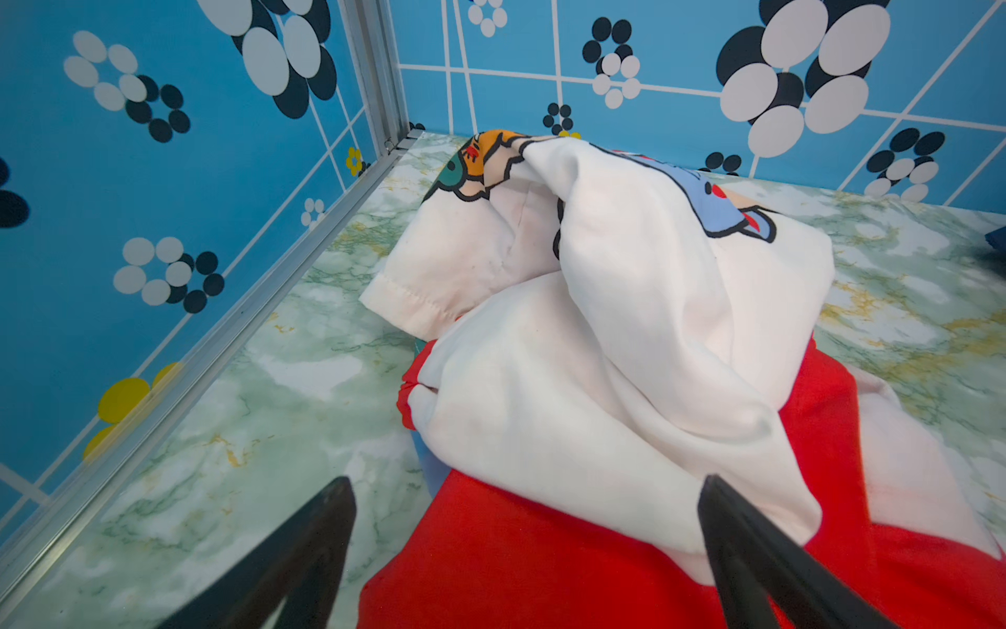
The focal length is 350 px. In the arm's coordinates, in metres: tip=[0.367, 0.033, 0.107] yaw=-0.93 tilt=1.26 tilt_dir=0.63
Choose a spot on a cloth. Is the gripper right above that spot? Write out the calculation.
Cloth: at (599, 337)
Where the gripper would land: (513, 548)
Offset right in the picture ≈ 0.031 m
Offset up in the picture ≈ 0.054 m
Picture right, in the arm's axes = (cos(yaw), sin(yaw)) = (cos(-0.93), sin(-0.93)) = (0.598, -0.802)
Picture up, in the arm's axes = (-sin(yaw), cos(yaw)) = (0.802, 0.598)
Move = offset right · picture right + offset up · picture up = 0.031 · (0.598, -0.802) + 0.054 · (0.802, 0.598) = (0.062, 0.007) m
Target = tip + move = (0.367, 0.033) + (0.062, 0.007) = (0.429, 0.040) m
Length of the move = √(0.062² + 0.007²) = 0.062 m
Lined up (within 0.02 m)? 0.062 ≥ 0.02, so no
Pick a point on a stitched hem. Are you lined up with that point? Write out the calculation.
Stitched hem: at (402, 304)
Where the gripper would land: (513, 548)
Offset right in the picture ≈ -0.069 m
Offset up in the picture ≈ 0.116 m
Picture right, in the arm's axes = (cos(yaw), sin(yaw)) = (cos(-0.93), sin(-0.93)) = (0.598, -0.802)
Picture up, in the arm's axes = (-sin(yaw), cos(yaw)) = (0.802, 0.598)
Move = offset right · picture right + offset up · picture up = -0.069 · (0.598, -0.802) + 0.116 · (0.802, 0.598) = (0.052, 0.125) m
Target = tip + move = (0.367, 0.033) + (0.052, 0.125) = (0.419, 0.158) m
Length of the move = √(0.052² + 0.125²) = 0.135 m
Lined up (within 0.02 m)? 0.135 ≥ 0.02, so no
